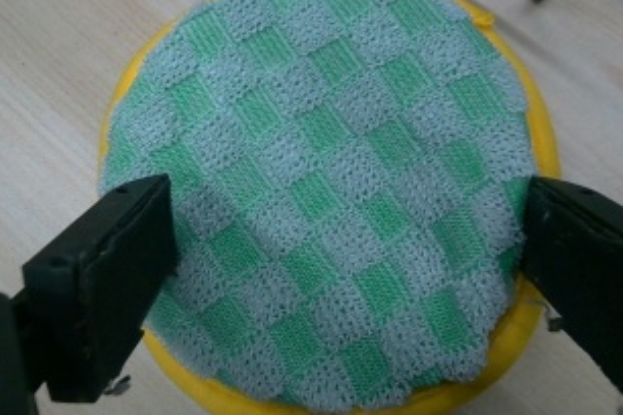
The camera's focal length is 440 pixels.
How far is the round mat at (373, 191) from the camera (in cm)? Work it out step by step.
True span ≈ 9.6 cm
Endpoints: (106, 146), (520, 217)
Span in the image = √((520 - 106)² + (217 - 146)²) = 420 px
Depth = focal length × true span / span in the image = 440 × 9.6 / 420 = 10.1 cm
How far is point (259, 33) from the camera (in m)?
0.106
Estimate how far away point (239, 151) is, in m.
0.101
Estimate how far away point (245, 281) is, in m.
0.097
